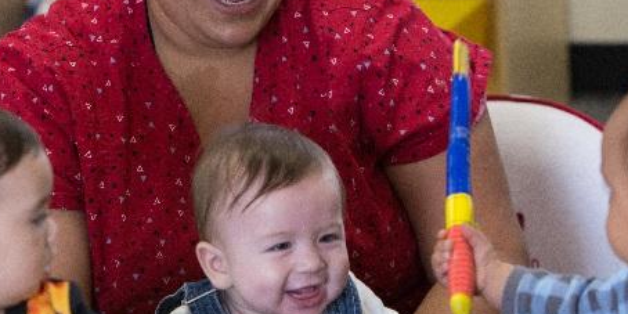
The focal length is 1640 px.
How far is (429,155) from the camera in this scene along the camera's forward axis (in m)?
1.83

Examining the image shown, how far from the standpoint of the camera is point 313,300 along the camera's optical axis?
5.10 feet

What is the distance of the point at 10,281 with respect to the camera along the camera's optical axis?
4.25 feet

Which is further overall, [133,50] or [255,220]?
[133,50]

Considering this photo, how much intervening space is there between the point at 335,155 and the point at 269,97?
0.10 m

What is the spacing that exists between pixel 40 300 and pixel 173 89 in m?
0.51

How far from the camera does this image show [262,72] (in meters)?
1.83

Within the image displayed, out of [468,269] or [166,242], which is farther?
[166,242]

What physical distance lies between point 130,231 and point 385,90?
1.05 ft

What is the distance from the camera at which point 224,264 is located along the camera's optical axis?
1.59m

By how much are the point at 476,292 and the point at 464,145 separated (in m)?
0.20

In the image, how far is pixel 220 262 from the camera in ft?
5.23

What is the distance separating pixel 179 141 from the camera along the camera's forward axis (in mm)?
1817

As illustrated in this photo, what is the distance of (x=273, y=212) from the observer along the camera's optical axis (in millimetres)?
1538

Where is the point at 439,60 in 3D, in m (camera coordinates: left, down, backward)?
(-0.14, -0.11, -1.83)

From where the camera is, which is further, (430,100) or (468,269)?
(430,100)

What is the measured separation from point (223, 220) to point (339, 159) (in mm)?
273

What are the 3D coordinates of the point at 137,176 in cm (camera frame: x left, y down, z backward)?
(19, 2, -179)

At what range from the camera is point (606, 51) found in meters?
4.31

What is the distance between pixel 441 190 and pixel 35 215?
65cm

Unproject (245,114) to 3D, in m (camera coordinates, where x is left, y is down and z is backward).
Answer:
(0.08, -0.05, -1.84)
